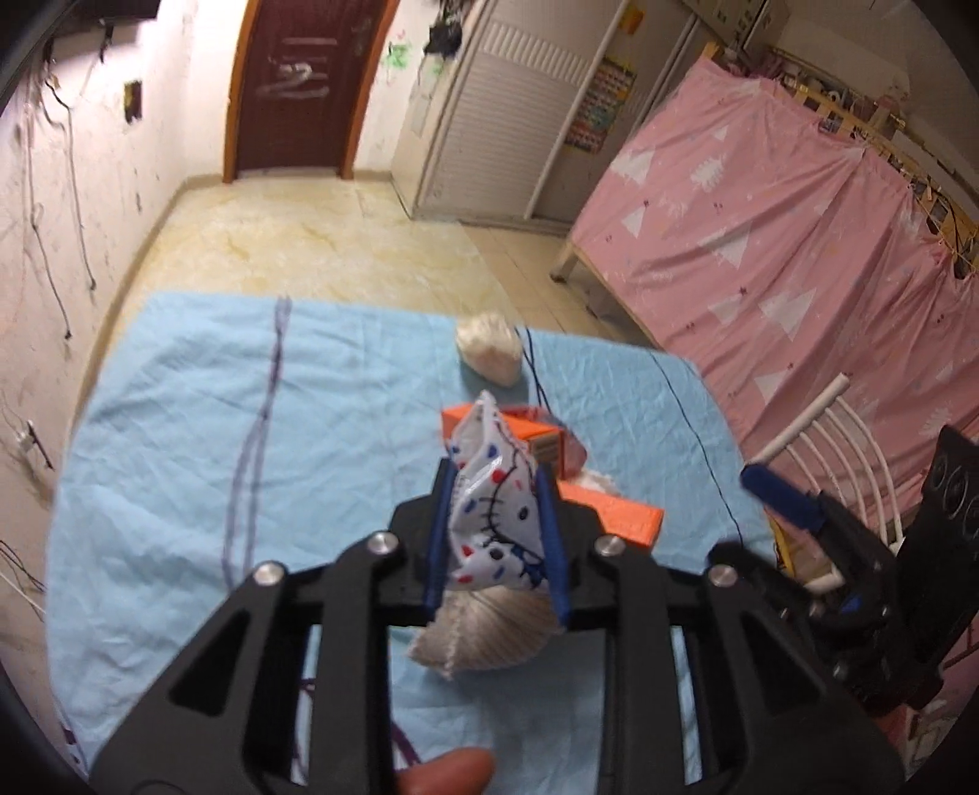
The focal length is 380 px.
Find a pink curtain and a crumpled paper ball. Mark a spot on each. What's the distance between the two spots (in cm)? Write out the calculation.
Pink curtain: at (765, 245), depth ≈ 110.2 cm
Crumpled paper ball: at (490, 349), depth ≈ 25.9 cm
Gap across the image ≈ 116.5 cm
Depth gap = 110.2 − 25.9 = 84.3 cm
Straight-line distance = √(gap across the image² + depth gap²) = √(116.5² + 84.3²) = 143.8 cm
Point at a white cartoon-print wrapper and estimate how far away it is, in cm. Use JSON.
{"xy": [494, 508], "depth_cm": 9.8}
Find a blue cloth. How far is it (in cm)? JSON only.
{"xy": [202, 428], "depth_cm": 17.7}
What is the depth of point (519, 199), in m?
2.159
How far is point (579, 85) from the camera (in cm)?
159.3
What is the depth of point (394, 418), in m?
0.238
